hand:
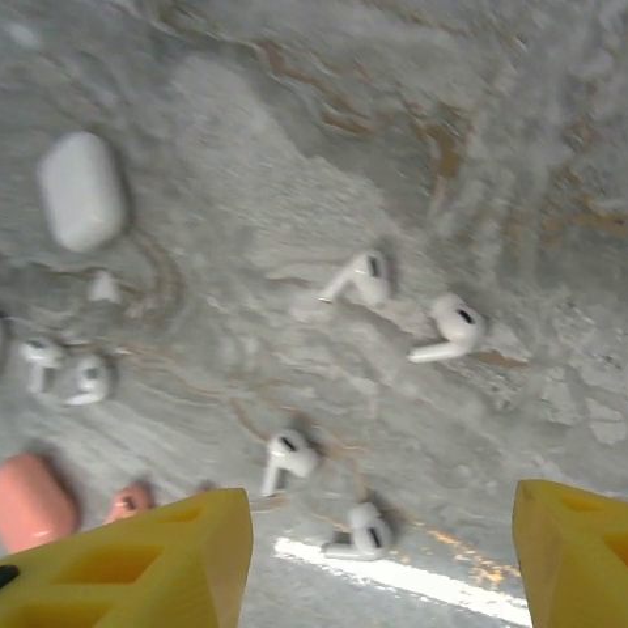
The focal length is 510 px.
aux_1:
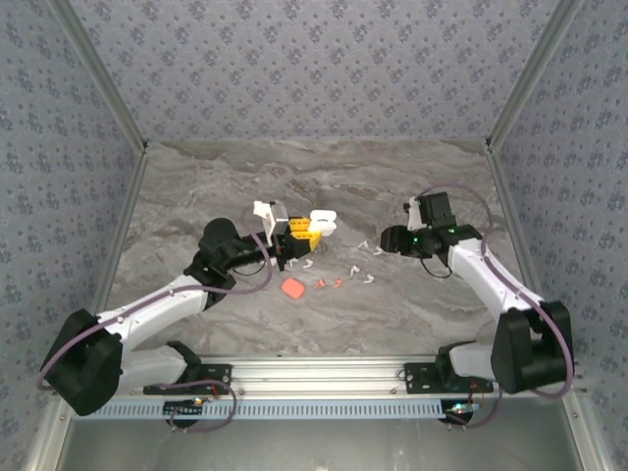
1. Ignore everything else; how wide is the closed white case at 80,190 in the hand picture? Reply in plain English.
Side to side, the width of the closed white case at 80,190 in the hand picture is about 4.9 cm.
